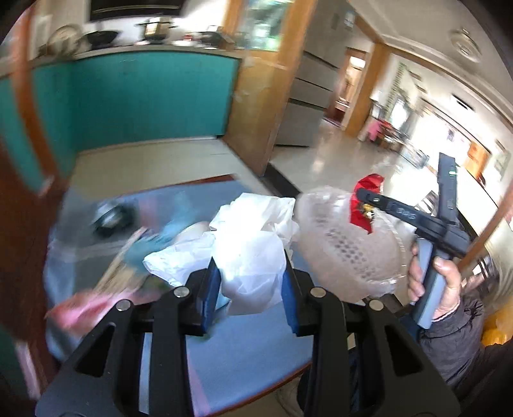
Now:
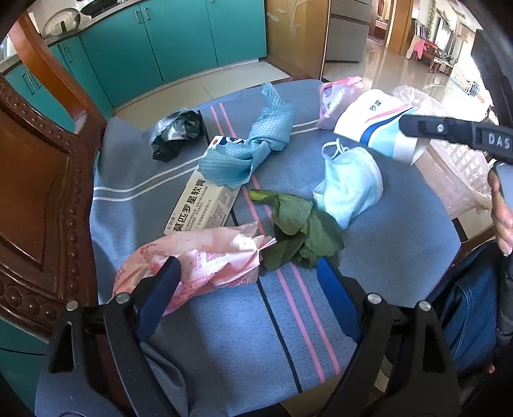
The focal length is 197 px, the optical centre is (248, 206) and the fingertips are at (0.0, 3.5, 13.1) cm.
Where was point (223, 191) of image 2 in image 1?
[135, 275]
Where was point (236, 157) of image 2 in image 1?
[148, 251]
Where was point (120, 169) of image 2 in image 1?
[68, 235]
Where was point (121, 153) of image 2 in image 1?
[71, 221]
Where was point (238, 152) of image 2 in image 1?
[148, 249]
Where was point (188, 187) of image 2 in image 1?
[113, 265]
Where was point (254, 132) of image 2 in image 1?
[165, 233]
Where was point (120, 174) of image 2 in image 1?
[68, 239]
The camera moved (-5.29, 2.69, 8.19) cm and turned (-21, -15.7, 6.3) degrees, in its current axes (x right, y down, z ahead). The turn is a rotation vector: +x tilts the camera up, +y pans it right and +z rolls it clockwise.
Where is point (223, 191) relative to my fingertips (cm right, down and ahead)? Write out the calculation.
Same point in image 1: (135, 275)
Lens distortion: too large to triangulate
Depth ~ 18.8 cm
Right of the camera = (x - centre x) * depth / focal length = (223 - 248) * 18.8 / 197 = -2.4 cm
Down from the camera = (y - centre y) * depth / focal length = (191 - 206) * 18.8 / 197 = -1.4 cm
Offset = (right, down, depth) - fingertips = (-2.4, -1.4, 18.8) - (0.0, 3.5, 13.1) = (-2.4, -4.9, 5.7) cm
Between the fingers? no
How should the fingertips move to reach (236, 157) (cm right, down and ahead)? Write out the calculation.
Same point in image 1: (148, 251)
Lens distortion: too large to triangulate
Depth ~ 19.7 cm
Right of the camera = (x - centre x) * depth / focal length = (236 - 248) * 19.7 / 197 = -1.2 cm
Down from the camera = (y - centre y) * depth / focal length = (157 - 206) * 19.7 / 197 = -4.9 cm
Offset = (right, down, depth) - fingertips = (-1.2, -4.9, 19.7) - (0.0, 3.5, 13.1) = (-1.2, -8.4, 6.6) cm
Between the fingers? no
